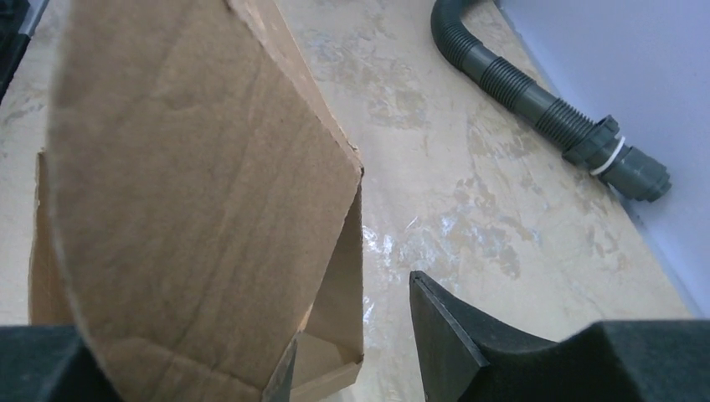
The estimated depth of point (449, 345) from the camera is 85 mm.
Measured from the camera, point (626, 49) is 470 mm away.
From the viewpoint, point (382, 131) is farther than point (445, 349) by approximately 361 mm.
